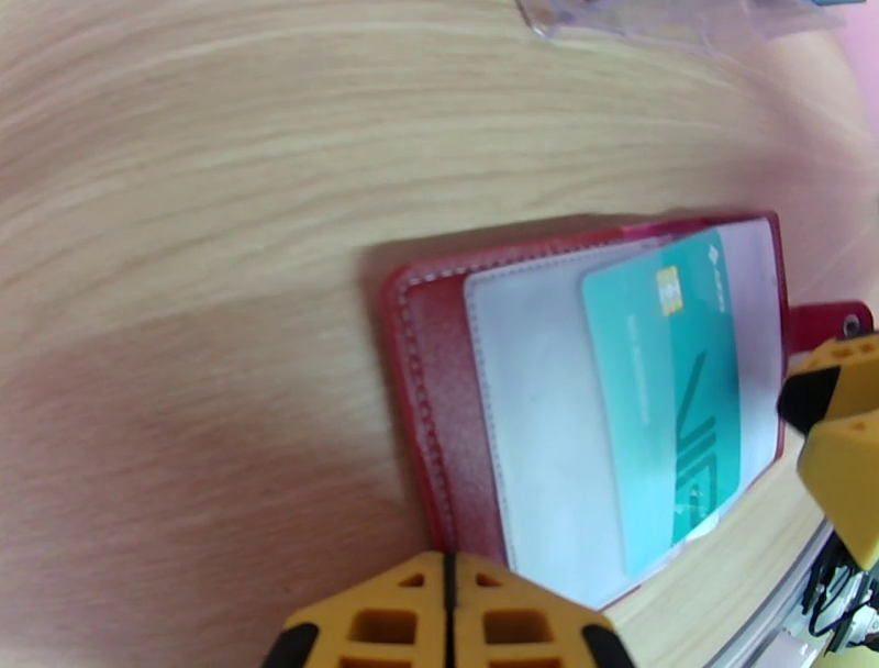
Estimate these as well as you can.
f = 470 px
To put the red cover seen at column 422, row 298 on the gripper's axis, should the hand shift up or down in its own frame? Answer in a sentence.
In gripper coordinates, the vertical direction toward the red cover seen at column 422, row 298 is up.
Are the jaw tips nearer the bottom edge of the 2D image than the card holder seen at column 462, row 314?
Yes.
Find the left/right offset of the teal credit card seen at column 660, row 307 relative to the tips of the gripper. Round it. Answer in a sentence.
To line the gripper up with the teal credit card seen at column 660, row 307, it needs to move 5 centimeters to the right.
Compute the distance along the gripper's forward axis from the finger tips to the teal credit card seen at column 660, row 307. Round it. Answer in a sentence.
To be level with the teal credit card seen at column 660, row 307, the gripper must still advance 4 centimeters.
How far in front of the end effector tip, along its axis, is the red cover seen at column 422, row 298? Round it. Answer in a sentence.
Ignoring sideways offset, the red cover seen at column 422, row 298 is ahead of the fingertips along the gripper's axis by 2 centimeters.
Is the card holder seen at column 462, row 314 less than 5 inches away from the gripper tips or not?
Yes
